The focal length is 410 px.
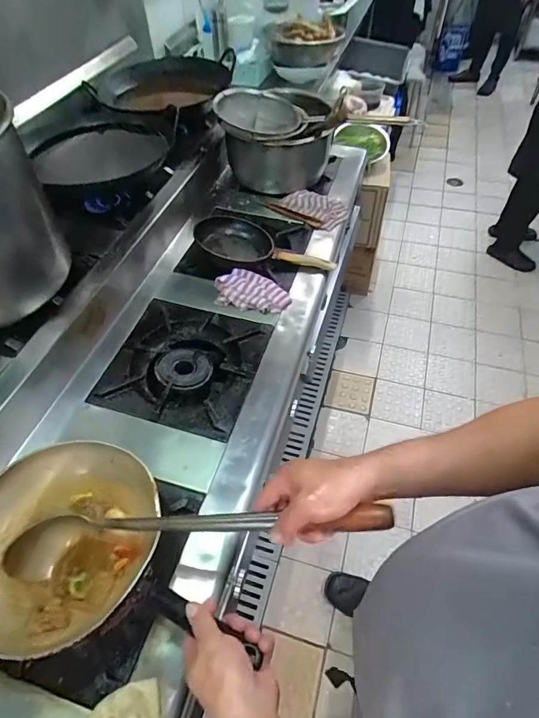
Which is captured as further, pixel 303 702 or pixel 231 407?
pixel 303 702

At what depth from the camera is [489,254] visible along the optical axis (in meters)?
2.33

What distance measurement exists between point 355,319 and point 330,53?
43.64 inches

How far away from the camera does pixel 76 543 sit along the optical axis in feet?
2.07

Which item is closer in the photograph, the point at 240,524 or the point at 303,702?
the point at 240,524

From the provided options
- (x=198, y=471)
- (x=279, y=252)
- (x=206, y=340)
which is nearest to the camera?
(x=198, y=471)

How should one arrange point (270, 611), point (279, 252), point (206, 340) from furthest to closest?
point (270, 611) → point (279, 252) → point (206, 340)

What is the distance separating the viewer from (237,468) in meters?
0.74

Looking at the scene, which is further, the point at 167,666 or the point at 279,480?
the point at 167,666

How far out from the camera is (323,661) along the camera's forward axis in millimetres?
1210

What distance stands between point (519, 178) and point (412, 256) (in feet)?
2.00

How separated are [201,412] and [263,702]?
0.49 meters

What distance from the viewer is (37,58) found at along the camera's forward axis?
143.8 cm

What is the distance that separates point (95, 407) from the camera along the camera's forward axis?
813 millimetres

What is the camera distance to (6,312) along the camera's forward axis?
0.84 meters

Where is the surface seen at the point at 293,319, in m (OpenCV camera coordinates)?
(0.057, -0.094, 0.975)

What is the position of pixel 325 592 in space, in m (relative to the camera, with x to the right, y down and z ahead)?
(0.180, 0.745, 1.319)

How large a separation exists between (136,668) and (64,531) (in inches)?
8.51

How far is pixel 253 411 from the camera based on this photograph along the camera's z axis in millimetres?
815

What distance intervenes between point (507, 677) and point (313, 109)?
54.88 inches

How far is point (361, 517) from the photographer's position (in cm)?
44.3

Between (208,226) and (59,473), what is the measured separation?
29.36 inches

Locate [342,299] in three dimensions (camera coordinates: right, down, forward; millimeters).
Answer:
(374, -304, 2119)
